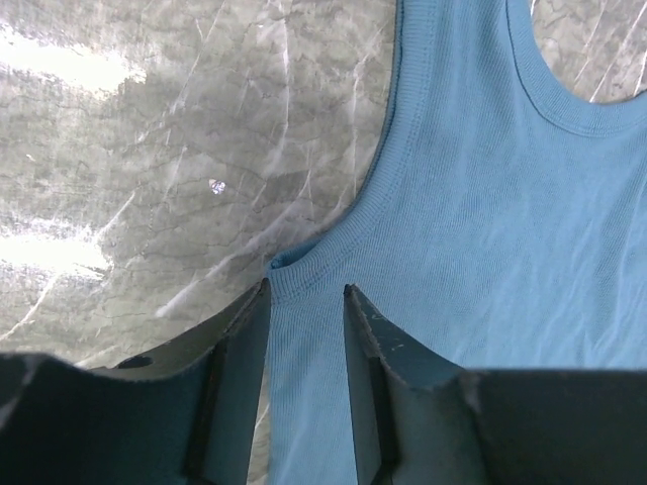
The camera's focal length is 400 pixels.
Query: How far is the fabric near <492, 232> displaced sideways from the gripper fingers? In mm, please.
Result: 108 mm to the right
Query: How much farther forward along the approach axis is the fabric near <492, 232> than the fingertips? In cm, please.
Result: about 7.8 cm
